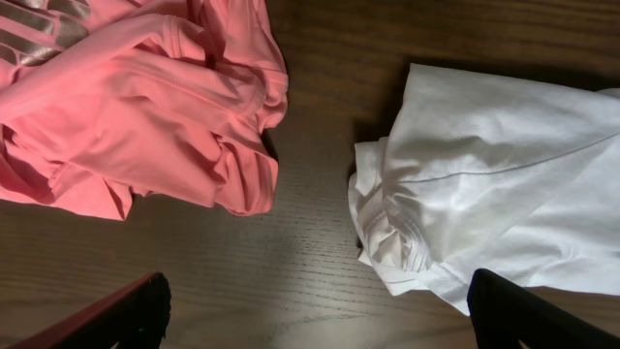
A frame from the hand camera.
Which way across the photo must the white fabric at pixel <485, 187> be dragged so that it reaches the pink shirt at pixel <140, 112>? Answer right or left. left
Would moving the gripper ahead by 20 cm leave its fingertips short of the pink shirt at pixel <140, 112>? no
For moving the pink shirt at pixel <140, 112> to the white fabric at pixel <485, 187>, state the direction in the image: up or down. down
